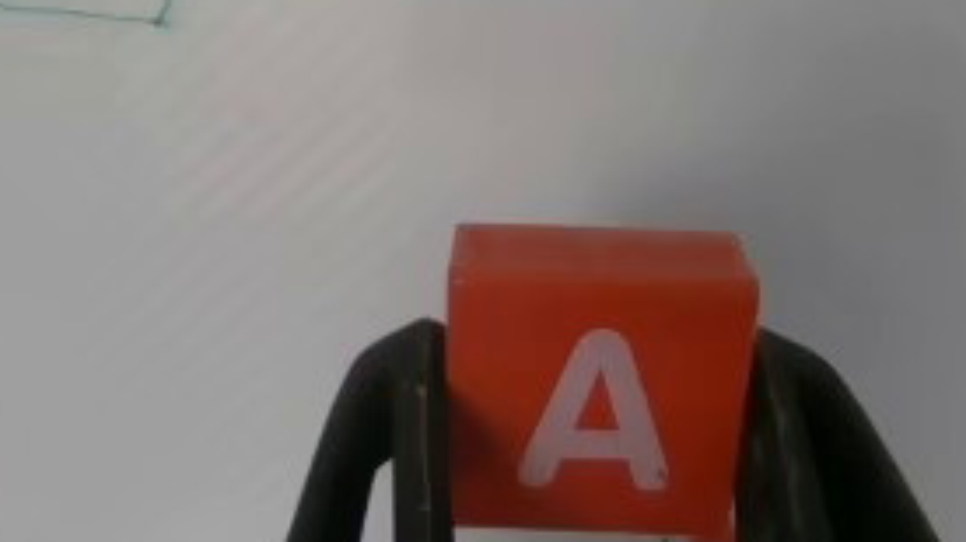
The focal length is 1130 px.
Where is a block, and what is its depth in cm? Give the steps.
Location: (596, 312)
Opposite edges: (449, 374), (743, 385)
Size in pixels = √((743 − 449)² + (385 − 374)²) = 294 px
Real size ≈ 2.9 cm
Distance from the camera = focal length × real size / size in pixels = 1130 × 2.9 / 294 = 11.1 cm
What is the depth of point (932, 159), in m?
0.193
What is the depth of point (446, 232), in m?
0.201
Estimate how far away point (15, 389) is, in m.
0.216
